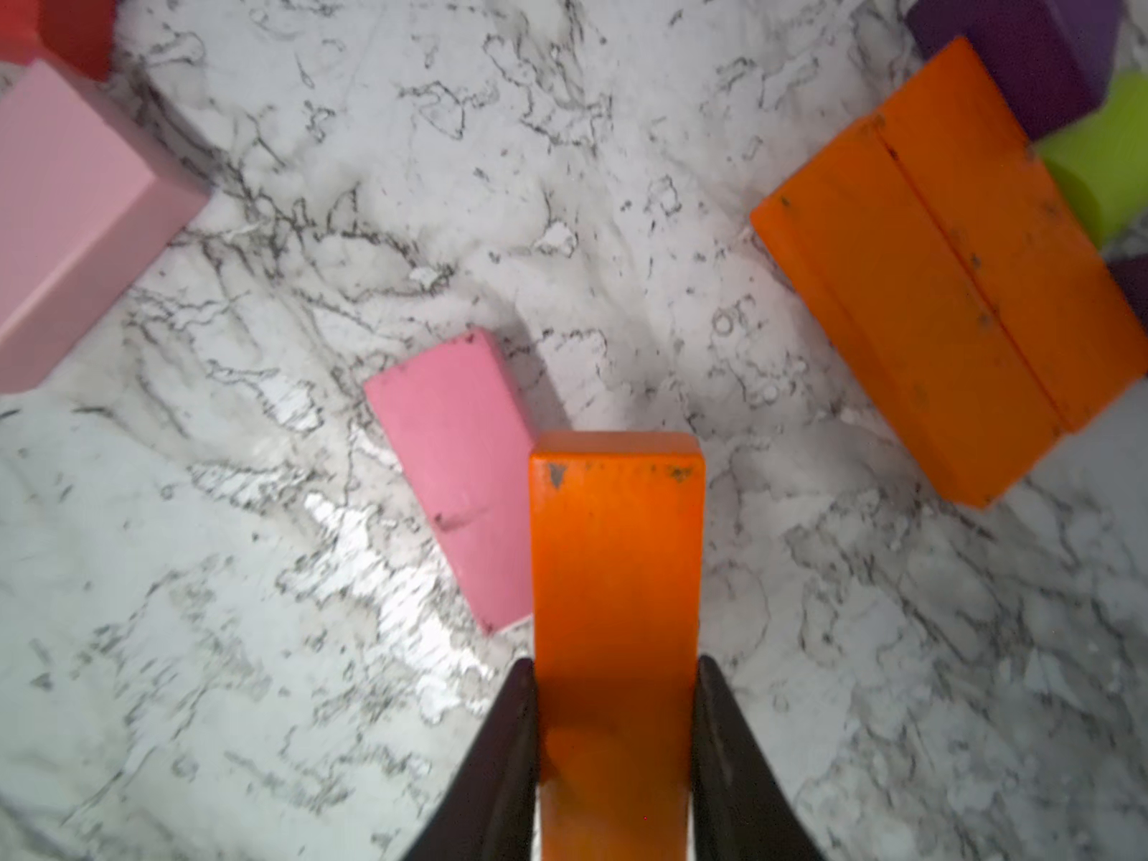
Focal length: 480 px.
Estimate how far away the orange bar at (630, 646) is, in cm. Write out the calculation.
Actual size ≈ 2.7 cm
Opposite edges: (534, 646), (696, 646)
Size in pixels = 696 − 534 = 162 px
Distance = focal length × actual size / size in pixels = 480 × 2.7 / 162 = 8.0 cm
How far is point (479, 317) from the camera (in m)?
0.119
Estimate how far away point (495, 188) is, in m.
0.117
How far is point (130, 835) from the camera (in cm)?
12.1
